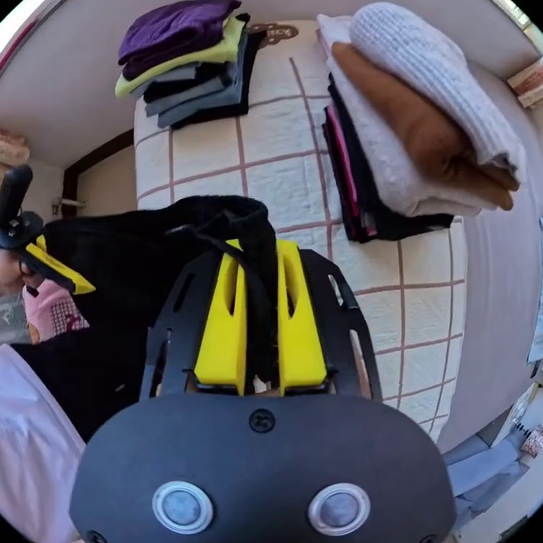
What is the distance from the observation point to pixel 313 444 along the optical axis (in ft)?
0.132

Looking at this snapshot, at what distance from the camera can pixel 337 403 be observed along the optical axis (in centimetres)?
4.8

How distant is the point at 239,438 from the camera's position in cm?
4.2

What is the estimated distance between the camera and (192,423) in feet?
0.143

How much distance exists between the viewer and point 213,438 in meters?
0.041

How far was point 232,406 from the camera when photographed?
0.157ft
